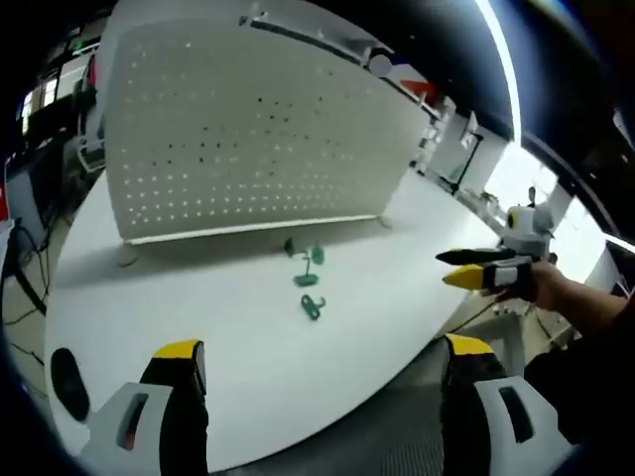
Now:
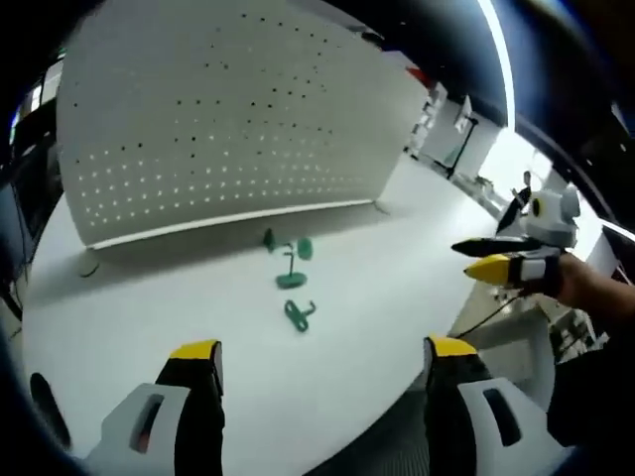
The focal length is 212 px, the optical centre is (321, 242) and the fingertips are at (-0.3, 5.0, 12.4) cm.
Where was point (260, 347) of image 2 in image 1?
[280, 332]
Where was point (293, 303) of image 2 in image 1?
[308, 297]
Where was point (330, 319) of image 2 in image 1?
[339, 315]
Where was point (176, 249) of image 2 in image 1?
[209, 250]
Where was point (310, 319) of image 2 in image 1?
[321, 311]
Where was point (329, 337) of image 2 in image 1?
[337, 327]
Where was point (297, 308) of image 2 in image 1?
[311, 300]
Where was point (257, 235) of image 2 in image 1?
[279, 242]
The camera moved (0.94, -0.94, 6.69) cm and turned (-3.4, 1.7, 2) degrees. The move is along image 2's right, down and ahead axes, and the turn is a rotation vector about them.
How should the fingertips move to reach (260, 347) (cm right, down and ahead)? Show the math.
Same point in image 1: (280, 332)
Lens distortion: too large to triangulate
Depth ≈ 21.1 cm
Right of the camera ≈ -6.9 cm
Down from the camera ≈ 11.8 cm
Offset = (right, down, depth) - fingertips = (-6.9, 11.8, 21.1) - (-0.3, 5.0, 12.4) = (-6.6, 6.8, 8.7) cm
Between the fingers? no
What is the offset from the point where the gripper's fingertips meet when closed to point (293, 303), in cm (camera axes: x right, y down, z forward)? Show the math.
Same point in image 1: (308, 297)
Lens distortion: small
With the camera's turn undone = (308, 297) rotated by (3.4, -1.7, -2) degrees = (304, 284)
Parallax in y = 284 - 303 = -19 px
Pixels from centre = 284 - 242 = 42 px
Depth = (focal length × move down - pixels from centre × move ahead) / parallax = (212 × (-0.94) - 42 × 6.69) / (-19) = (-199.28 - 280.98) / (-19) = -480.26 / (-19) = 25.3 cm
Right of the camera ≈ -3.5 cm
Down from the camera ≈ 7.6 cm
Offset = (right, down, depth) - fingertips = (-3.5, 7.6, 25.3) - (-0.3, 5.0, 12.4) = (-3.2, 2.6, 12.9) cm
Between the fingers? no
